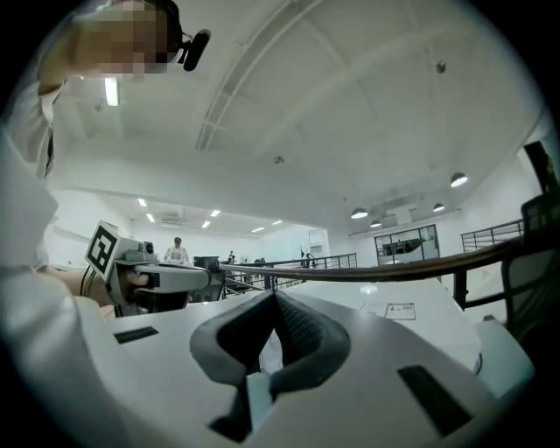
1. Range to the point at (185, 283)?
17.2cm.
